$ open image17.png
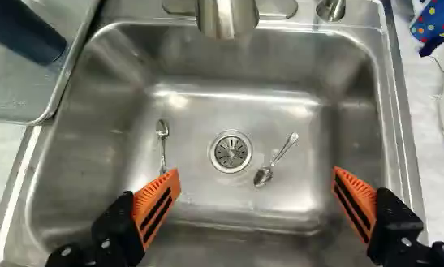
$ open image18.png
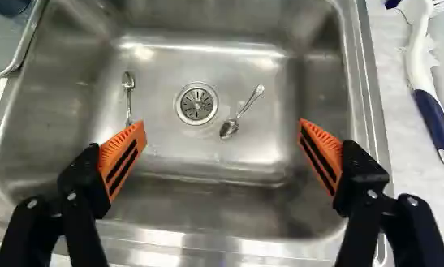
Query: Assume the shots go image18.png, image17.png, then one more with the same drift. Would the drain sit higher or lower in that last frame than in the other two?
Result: Lower
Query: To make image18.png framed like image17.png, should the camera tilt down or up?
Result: Up
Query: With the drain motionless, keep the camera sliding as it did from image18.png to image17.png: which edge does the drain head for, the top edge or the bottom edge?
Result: The bottom edge
